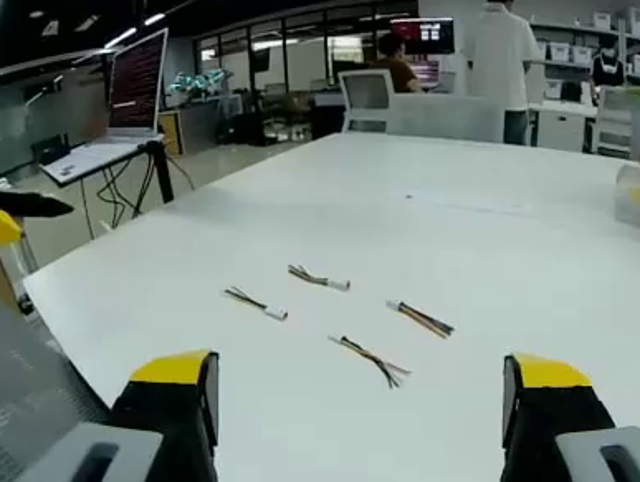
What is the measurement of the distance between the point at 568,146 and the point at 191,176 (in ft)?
12.741

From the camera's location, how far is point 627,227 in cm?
44.1

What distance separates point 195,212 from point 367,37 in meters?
5.223

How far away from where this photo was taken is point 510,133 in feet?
7.112

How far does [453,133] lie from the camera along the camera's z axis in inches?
44.92

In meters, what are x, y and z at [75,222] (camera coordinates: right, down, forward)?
(-2.602, -0.117, 3.051)

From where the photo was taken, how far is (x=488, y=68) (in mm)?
2050

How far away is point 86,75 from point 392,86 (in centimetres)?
553.9

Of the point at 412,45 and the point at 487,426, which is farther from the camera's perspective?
the point at 412,45

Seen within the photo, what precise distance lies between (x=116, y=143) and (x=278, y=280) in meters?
0.604

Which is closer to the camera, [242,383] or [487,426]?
[487,426]

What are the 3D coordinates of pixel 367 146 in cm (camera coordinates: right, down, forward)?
(15.3, -30.3, 109.3)

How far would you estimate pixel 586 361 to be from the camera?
24.6cm

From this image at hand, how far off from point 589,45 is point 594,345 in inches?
219.42

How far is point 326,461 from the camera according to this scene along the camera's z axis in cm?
22.0

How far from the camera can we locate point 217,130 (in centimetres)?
523.6

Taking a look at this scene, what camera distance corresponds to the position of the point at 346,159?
96.1 cm

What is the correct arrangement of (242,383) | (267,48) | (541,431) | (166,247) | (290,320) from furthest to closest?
(267,48)
(166,247)
(290,320)
(242,383)
(541,431)

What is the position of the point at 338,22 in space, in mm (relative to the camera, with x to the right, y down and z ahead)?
(229, -3515, 4877)

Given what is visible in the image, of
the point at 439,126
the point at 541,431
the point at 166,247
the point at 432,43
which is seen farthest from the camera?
the point at 432,43

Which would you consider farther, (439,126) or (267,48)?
(267,48)

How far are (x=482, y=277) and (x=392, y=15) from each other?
223.91 inches

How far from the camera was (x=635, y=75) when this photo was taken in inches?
119.16
